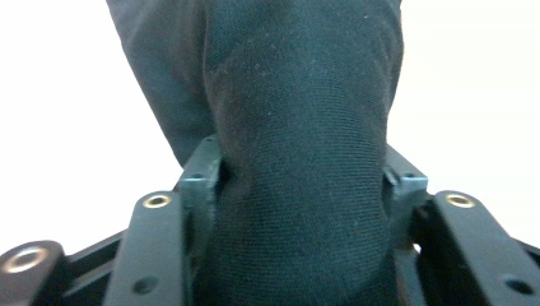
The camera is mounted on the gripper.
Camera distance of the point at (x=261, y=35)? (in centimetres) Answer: The point at (x=261, y=35) sits about 8 centimeters away.
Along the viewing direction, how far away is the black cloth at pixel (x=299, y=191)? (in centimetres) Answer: I'd estimate 7 centimeters.
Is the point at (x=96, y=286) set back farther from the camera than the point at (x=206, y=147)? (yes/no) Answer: No.
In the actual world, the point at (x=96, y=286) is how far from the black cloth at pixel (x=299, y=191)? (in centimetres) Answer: I get 5 centimeters.
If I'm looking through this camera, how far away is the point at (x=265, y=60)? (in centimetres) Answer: Looks like 8 centimeters.
